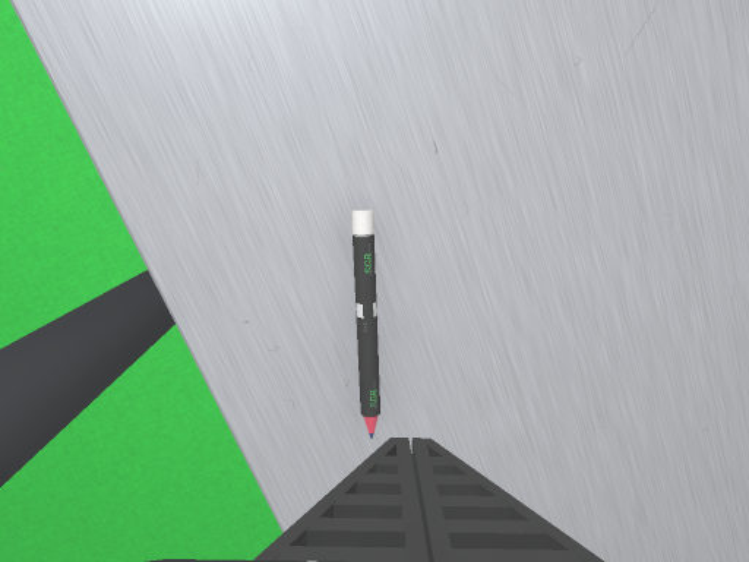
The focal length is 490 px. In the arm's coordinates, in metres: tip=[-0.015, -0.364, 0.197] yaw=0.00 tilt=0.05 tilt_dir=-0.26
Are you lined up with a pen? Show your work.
Pen: pixel (366, 315)
Where the gripper would land: (384, 317)
Gap right in the picture ≈ -0.008 m
Gap up in the picture ≈ 0.004 m
Picture right, in the arm's axes = (cos(yaw), sin(yaw)) = (cos(0.00), sin(0.00)) = (1.000, 0.000)
Picture up, in the arm's axes = (-sin(yaw), cos(yaw)) = (0.000, 1.000)
Move = gap right · picture right + gap up · picture up = -0.008 · (1.000, 0.000) + 0.004 · (0.000, 1.000) = (-0.008, 0.004) m
New position = tip + move = (-0.015, -0.364) + (-0.008, 0.004) = (-0.023, -0.360) m
Distance to move = √((-0.008)² + 0.004²) = 0.009 m
Lined up (within 0.02 m)? 0.009 < 0.02, so yes
